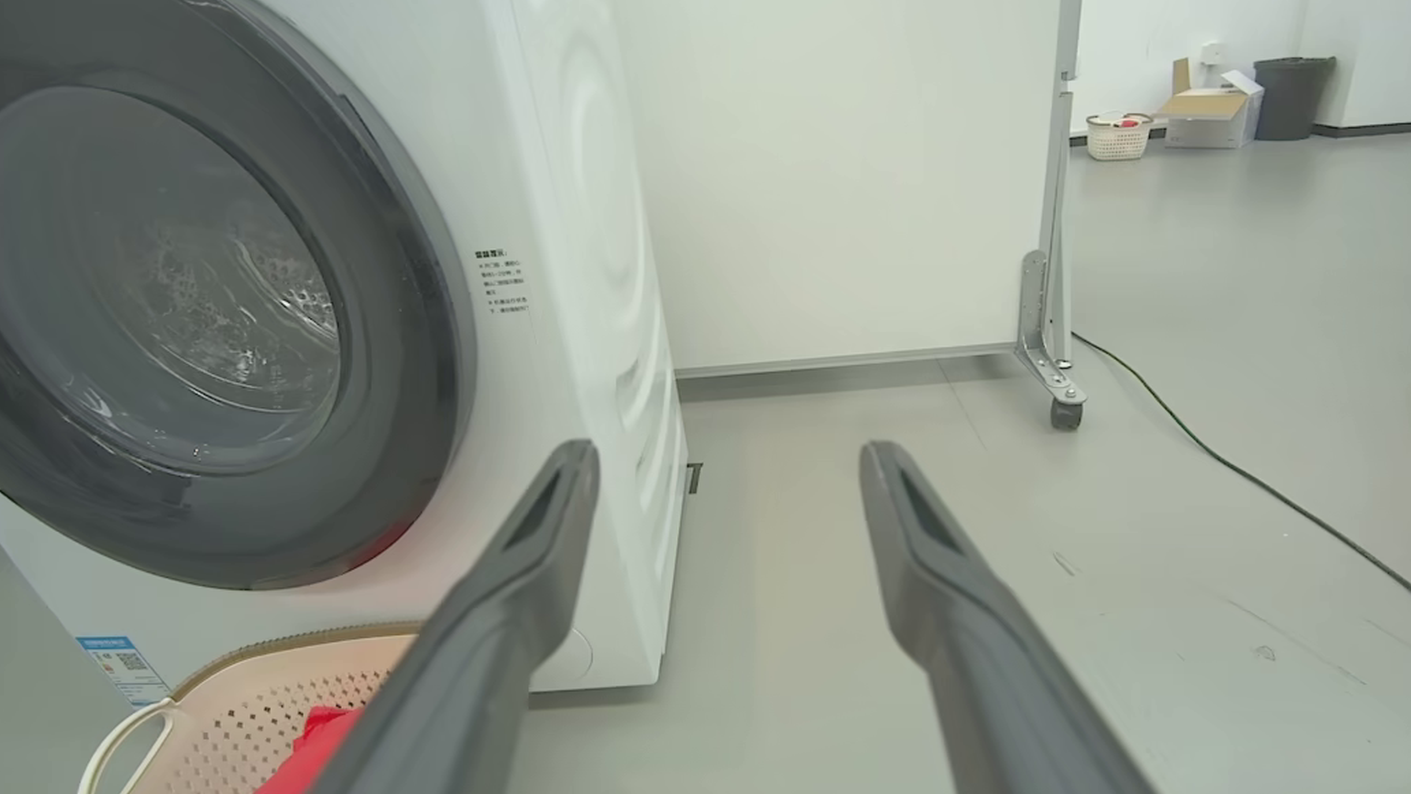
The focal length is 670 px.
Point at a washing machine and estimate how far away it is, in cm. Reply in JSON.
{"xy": [250, 289], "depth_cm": 46.8}
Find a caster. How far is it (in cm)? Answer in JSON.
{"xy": [1064, 412], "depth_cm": 95.2}
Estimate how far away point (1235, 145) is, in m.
2.65
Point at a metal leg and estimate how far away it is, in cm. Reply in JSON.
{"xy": [1034, 279], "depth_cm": 105.1}
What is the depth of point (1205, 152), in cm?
255.4
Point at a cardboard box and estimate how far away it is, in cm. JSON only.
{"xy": [1210, 118], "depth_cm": 270.0}
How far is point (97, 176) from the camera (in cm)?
41.7
